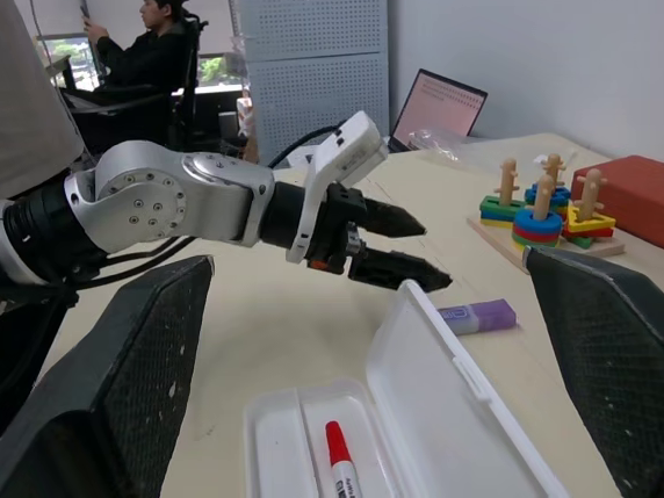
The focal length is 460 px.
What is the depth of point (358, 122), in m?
0.310
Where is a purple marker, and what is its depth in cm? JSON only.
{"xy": [477, 316], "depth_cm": 39.2}
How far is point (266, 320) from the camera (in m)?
0.418
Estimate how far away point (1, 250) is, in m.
0.270
